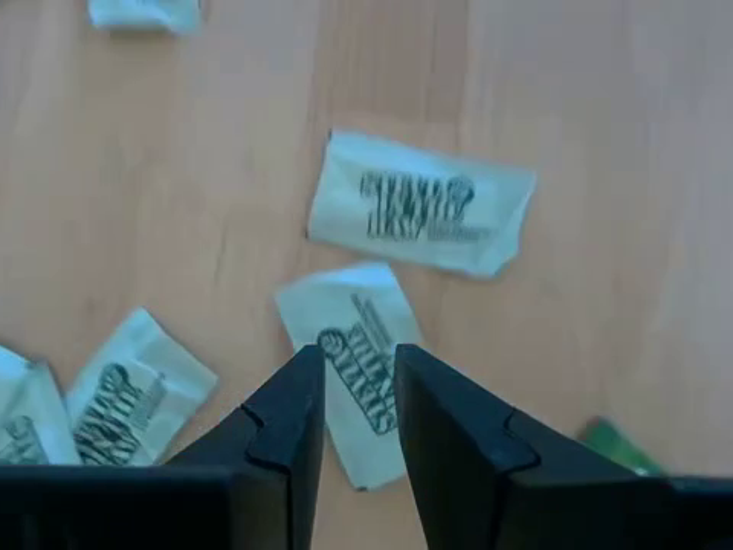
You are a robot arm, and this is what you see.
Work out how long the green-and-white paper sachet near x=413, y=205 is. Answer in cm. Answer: approx. 6.2 cm
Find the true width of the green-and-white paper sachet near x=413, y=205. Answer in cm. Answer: approx. 3.4 cm
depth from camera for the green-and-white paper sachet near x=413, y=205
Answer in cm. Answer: approx. 14.8 cm
